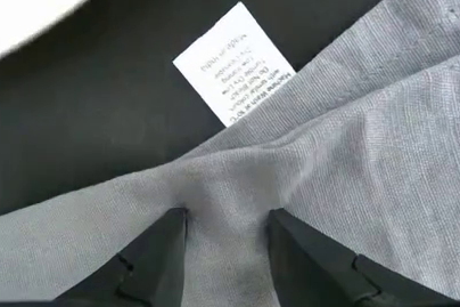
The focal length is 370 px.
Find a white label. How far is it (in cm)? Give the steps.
Position in the image: (236, 65)
Opposite edges: (199, 95), (268, 37)
Size in the image = √((268 - 199)² + (95 - 37)²) = 90 px
Real size ≈ 2.4 cm
Distance from the camera = focal length × real size / size in the image = 370 × 2.4 / 90 = 9.9 cm
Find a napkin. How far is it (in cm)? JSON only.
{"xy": [384, 145], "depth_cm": 9.9}
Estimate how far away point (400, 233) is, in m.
0.102
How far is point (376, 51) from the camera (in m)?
0.097
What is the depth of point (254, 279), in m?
0.107
